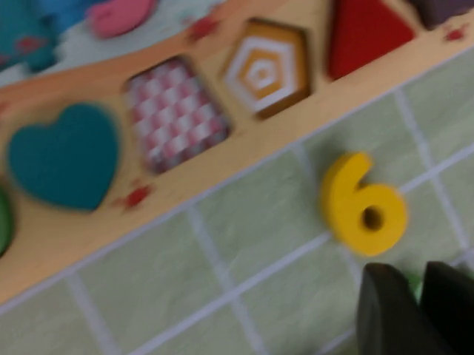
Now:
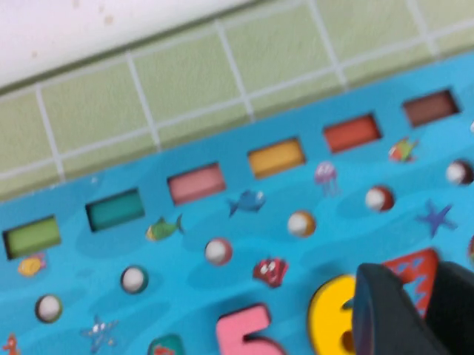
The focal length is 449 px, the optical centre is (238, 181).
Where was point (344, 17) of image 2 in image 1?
out of view
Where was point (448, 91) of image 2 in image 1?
out of view
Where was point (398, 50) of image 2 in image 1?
out of view
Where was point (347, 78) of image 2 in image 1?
out of view
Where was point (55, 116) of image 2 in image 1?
out of view
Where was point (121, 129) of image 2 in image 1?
out of view
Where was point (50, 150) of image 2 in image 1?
out of view
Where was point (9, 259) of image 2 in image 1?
out of view
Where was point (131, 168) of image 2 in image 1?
out of view
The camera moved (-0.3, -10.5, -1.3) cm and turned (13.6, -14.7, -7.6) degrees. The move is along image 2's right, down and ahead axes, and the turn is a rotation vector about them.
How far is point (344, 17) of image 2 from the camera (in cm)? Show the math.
In image 1: out of view, so can't triangulate
Depth ≈ 25.6 cm
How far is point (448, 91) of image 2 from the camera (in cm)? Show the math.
In image 1: out of view, so can't triangulate
Depth ≈ 24.1 cm
